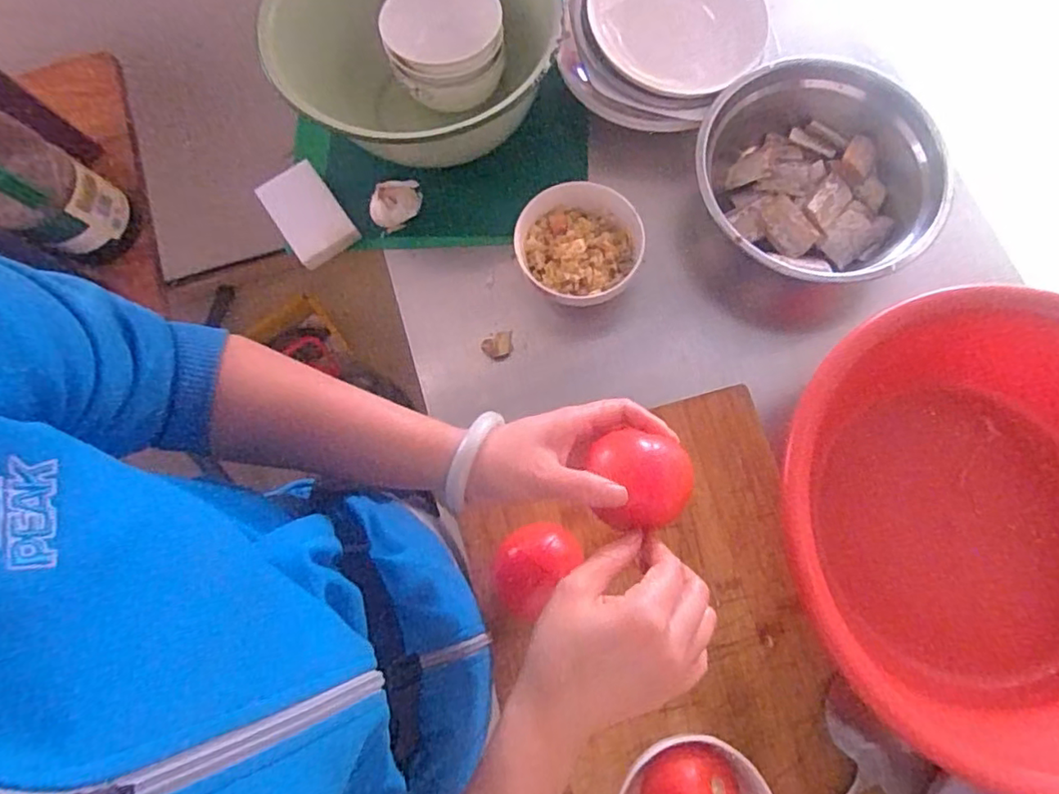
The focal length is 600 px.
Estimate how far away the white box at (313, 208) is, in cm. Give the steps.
Edge pixels: (280, 173), (335, 257)
Real span ≈ 9.9 cm
Span in the image = √((335 − 280)² + (257 − 173)²) = 100 px
Depth = focal length × real span / span in the image = 600 × 9.9 / 100 = 59.4 cm
